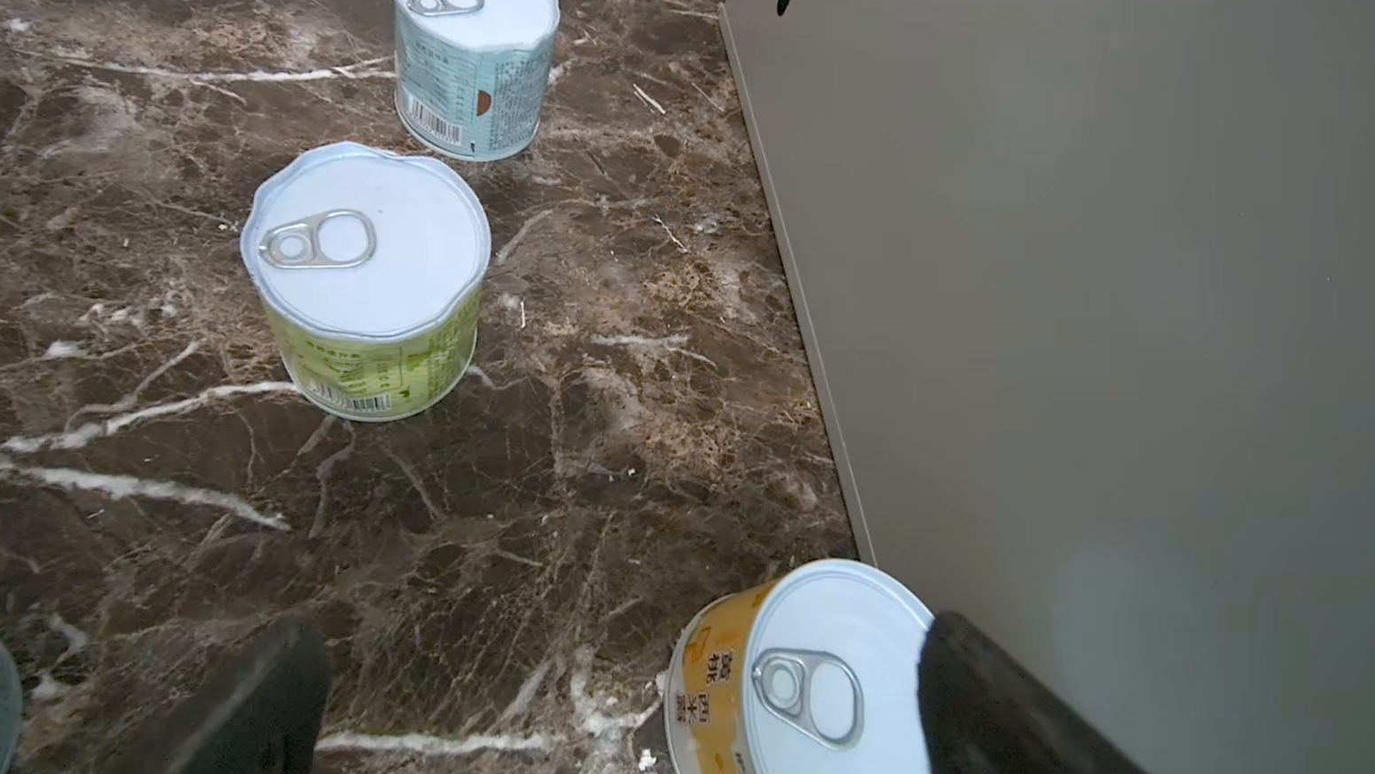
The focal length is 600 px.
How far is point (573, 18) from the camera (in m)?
0.38
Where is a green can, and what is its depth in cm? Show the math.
Pixel: (367, 227)
Endpoints: (337, 415), (380, 151)
Span in pixels = √((380 - 337)² + (415 - 151)²) = 267 px
Real span ≈ 8.9 cm
Distance = focal length × real span / span in pixels = 600 × 8.9 / 267 = 20.0 cm
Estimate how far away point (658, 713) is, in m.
0.21
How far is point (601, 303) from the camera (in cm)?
28.3
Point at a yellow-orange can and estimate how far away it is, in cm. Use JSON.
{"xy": [795, 725], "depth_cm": 16.0}
